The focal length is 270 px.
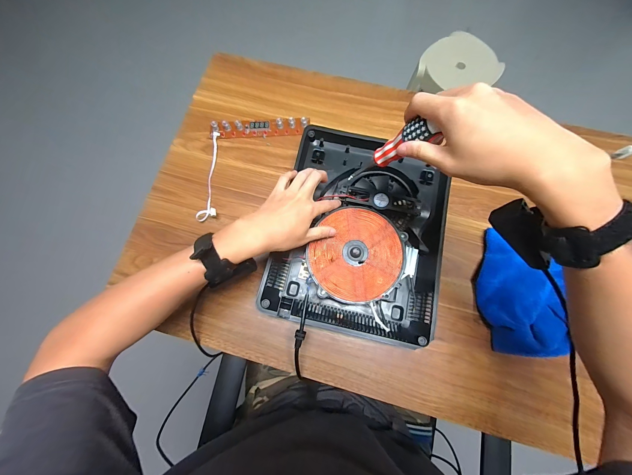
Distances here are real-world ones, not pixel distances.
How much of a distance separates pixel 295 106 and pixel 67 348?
1.783 ft

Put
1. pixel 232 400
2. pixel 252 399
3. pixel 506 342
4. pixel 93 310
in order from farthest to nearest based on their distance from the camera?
pixel 252 399
pixel 232 400
pixel 506 342
pixel 93 310

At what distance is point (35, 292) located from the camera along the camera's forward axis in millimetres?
833

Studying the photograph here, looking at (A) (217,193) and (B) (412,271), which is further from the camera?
(A) (217,193)

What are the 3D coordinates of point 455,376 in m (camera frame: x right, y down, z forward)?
(0.227, 0.227, 0.433)

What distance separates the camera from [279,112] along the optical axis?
57.3cm

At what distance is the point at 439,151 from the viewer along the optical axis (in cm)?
25.8

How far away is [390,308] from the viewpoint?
0.441 meters

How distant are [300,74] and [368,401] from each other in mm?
721

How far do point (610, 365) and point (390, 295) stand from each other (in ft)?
0.778

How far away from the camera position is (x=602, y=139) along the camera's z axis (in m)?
0.549

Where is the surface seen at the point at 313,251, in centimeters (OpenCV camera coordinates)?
(-0.4, 2.4, 43.2)

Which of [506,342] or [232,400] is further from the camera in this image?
[232,400]

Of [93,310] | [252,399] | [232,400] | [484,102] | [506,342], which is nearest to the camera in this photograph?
[484,102]

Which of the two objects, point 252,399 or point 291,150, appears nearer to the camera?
point 291,150

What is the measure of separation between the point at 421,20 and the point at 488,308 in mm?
2060

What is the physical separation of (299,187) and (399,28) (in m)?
2.018

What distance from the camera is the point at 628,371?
0.690ft

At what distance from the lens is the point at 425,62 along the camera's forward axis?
93.4 centimetres

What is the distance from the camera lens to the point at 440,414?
1.384ft

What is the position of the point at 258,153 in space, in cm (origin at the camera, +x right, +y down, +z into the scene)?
(-11.8, -17.2, 54.1)

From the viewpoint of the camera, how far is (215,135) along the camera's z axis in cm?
54.3

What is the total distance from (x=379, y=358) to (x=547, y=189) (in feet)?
1.121
